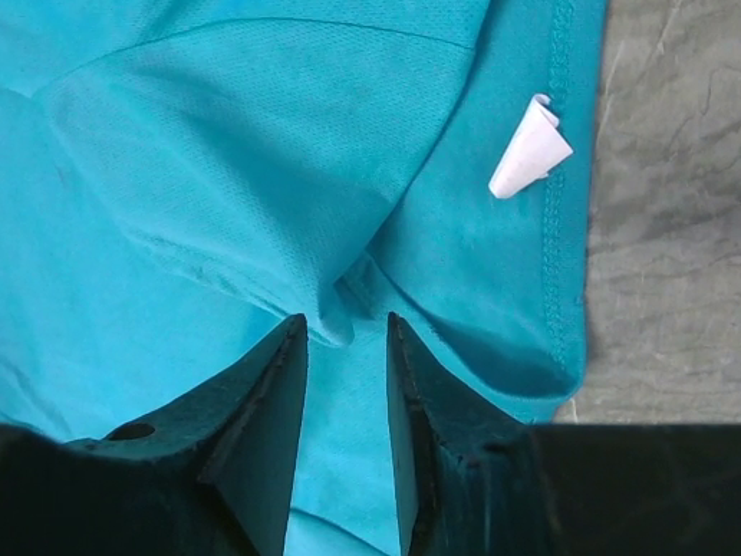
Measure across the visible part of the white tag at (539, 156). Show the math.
Real span ≈ 1.7 cm
Edges: (509, 140), (558, 166)
Span in pixels = √((558 - 509)² + (166 - 140)²) = 55 px
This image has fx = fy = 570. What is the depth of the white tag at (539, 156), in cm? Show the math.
Depth = focal length · real span / span in pixels = 570 · 1.7 / 55 = 17.6 cm
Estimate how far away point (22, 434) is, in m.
0.03
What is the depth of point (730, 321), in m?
0.17
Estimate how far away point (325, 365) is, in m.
0.24
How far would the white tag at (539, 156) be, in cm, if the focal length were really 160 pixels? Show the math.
Depth = focal length · real span / span in pixels = 160 · 1.7 / 55 = 4.9 cm
